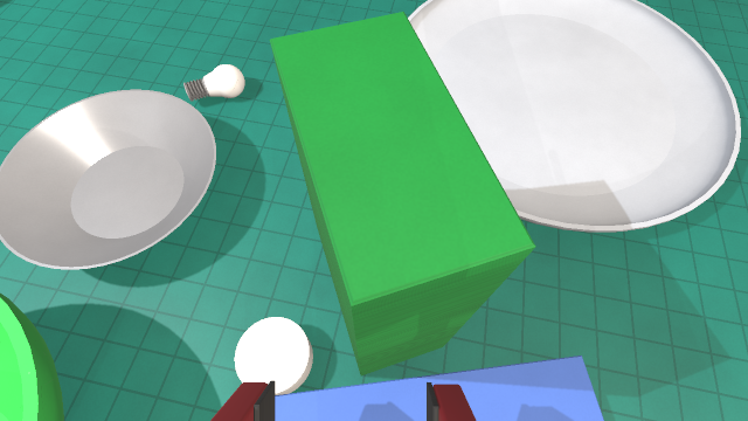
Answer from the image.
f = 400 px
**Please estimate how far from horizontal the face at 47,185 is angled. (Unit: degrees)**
41

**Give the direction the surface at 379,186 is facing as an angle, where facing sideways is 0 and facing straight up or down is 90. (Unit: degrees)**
90

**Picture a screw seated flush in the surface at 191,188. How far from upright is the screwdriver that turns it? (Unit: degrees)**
41

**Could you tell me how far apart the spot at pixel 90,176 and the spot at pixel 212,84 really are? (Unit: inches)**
3

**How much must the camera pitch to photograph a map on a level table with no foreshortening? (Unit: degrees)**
28

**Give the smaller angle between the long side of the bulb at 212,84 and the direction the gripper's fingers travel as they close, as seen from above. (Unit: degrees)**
23

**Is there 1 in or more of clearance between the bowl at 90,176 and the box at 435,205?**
Yes

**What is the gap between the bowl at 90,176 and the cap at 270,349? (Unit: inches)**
2

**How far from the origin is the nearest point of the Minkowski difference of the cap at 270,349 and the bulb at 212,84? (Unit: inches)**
6

